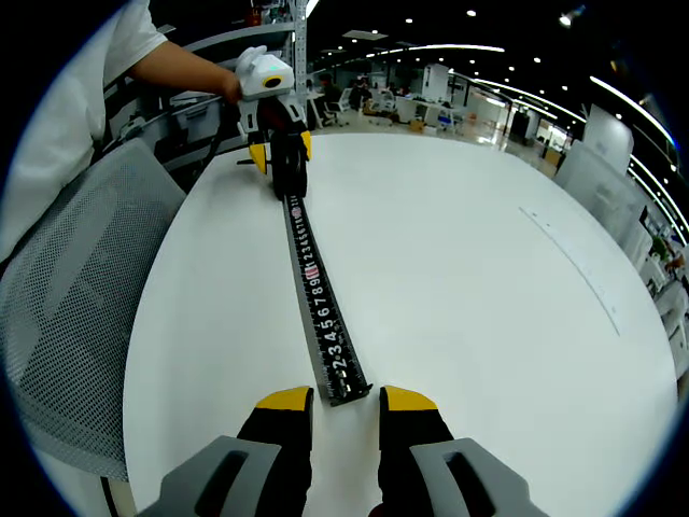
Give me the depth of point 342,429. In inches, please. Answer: ~4.4 inches
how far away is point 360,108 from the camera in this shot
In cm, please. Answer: ~414.5 centimeters
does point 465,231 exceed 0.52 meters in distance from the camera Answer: No
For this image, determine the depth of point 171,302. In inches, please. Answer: ~6.7 inches
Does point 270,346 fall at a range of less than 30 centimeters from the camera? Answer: Yes
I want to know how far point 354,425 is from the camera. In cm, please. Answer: ~11.3 centimeters
